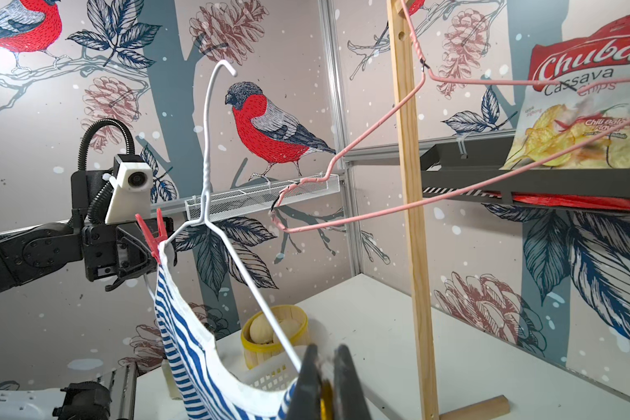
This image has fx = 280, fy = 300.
<question>What distance is the small red plastic clothespin at (151, 240) from the camera at?</question>
<answer>30.0 centimetres</answer>
<question>On which side, left or right, of the fingers is the small red plastic clothespin at (151, 240)?</question>
<answer>left</answer>
